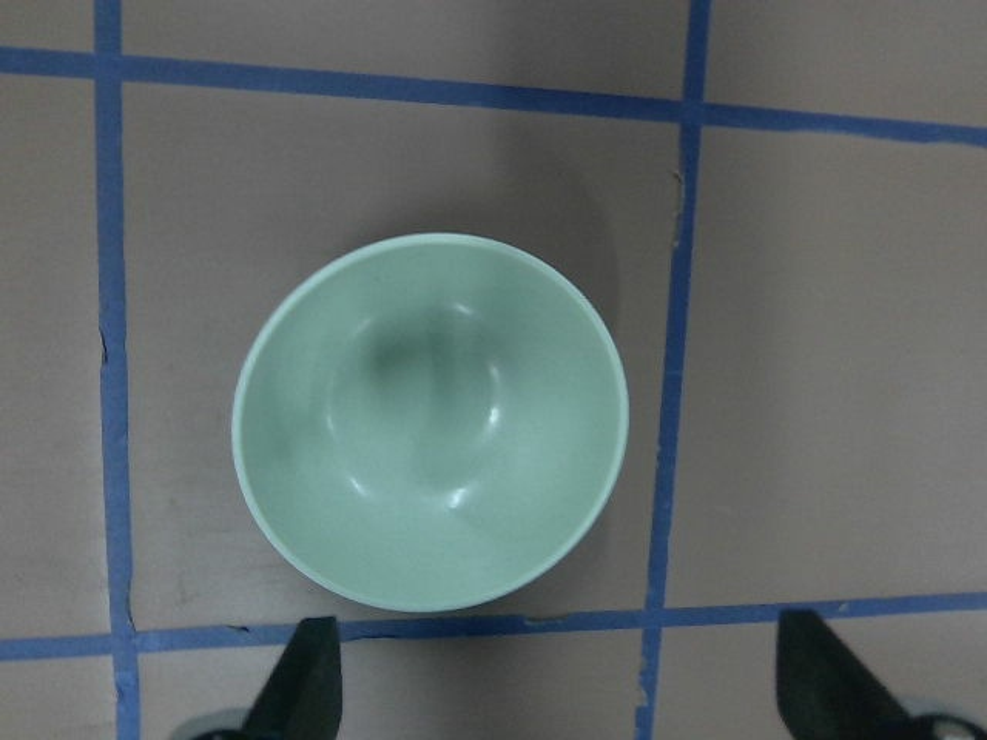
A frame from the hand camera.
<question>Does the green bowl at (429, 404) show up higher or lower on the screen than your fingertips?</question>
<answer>higher</answer>
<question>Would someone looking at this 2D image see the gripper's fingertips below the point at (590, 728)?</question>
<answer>no</answer>
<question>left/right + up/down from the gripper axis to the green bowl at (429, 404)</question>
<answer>4 centimeters to the left; 3 centimeters up</answer>
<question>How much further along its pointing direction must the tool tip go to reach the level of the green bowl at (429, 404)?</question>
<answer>15 centimeters</answer>
